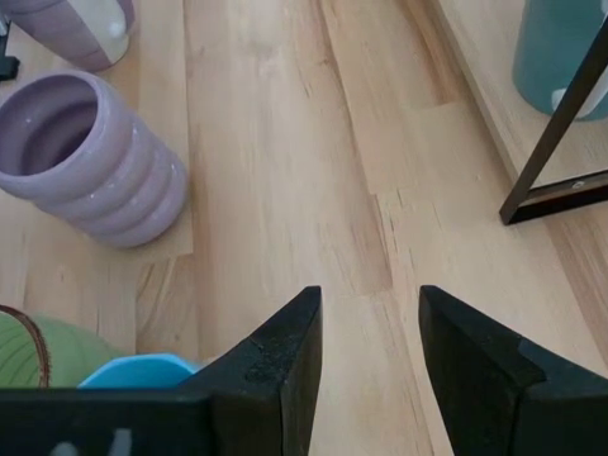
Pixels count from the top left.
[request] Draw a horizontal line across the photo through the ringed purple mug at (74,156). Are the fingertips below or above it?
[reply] below
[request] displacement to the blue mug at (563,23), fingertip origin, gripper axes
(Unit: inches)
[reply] right: 4.2 inches, up: 3.2 inches, forward: 5.5 inches
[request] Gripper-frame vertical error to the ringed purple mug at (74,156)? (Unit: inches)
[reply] up: 0.6 inches
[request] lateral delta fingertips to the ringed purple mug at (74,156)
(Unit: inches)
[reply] left: 6.1 inches
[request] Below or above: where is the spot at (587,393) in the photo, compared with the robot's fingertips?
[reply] below
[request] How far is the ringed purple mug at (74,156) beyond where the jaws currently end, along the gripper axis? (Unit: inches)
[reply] approx. 5.1 inches
